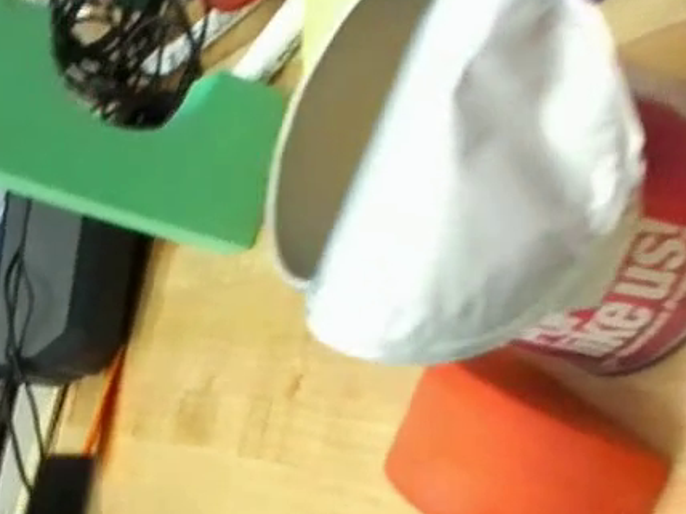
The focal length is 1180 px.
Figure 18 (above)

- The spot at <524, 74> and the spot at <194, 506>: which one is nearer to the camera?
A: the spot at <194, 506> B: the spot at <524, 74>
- B
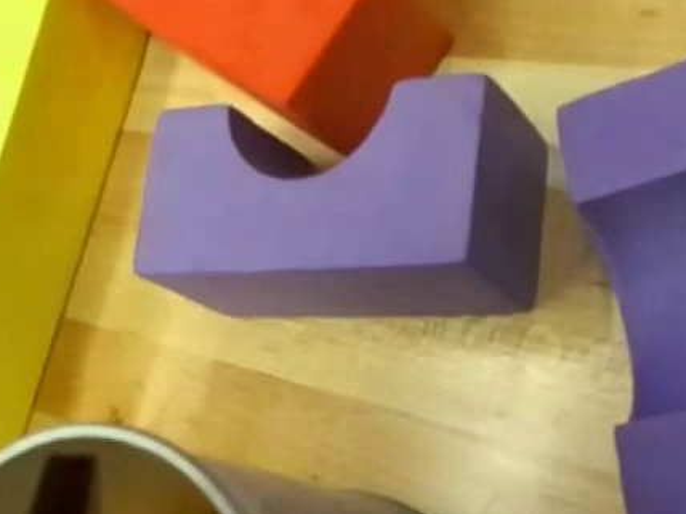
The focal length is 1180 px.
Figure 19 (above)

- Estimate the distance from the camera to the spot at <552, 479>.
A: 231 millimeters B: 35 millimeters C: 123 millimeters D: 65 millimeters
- A
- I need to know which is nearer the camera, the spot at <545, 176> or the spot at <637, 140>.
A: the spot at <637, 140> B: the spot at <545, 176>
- A
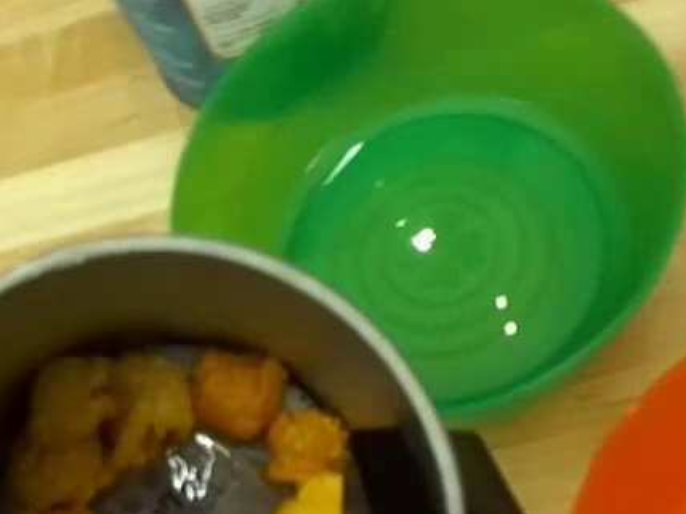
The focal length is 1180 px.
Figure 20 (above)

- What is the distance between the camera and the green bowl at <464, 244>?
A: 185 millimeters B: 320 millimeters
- B
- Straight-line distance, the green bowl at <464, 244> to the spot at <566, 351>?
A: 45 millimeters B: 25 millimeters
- A
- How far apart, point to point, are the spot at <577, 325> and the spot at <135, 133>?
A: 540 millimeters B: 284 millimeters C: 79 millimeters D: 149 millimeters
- D
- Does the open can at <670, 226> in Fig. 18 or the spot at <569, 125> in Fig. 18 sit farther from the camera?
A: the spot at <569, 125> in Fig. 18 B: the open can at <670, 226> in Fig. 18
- B
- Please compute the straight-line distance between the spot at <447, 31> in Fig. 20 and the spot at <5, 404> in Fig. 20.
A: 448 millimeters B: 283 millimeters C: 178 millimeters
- C
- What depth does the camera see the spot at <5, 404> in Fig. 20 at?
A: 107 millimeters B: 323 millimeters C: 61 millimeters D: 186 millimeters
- D
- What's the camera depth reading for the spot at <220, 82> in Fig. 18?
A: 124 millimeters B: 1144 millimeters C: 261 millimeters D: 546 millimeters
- D
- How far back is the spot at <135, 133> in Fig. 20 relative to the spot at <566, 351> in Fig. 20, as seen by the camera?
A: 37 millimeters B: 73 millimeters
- B
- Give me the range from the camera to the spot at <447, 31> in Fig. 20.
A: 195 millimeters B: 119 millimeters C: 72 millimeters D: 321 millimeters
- D
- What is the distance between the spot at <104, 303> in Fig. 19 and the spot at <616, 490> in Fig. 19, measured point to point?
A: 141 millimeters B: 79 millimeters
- A
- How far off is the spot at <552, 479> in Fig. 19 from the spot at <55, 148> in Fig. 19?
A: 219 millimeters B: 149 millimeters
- B
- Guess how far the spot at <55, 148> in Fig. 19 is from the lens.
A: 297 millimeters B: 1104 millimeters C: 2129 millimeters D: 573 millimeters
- A
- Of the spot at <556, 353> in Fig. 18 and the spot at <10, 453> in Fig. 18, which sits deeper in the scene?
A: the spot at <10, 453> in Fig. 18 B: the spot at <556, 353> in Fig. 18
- A
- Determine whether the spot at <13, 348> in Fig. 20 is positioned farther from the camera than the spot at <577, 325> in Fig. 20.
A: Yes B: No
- B
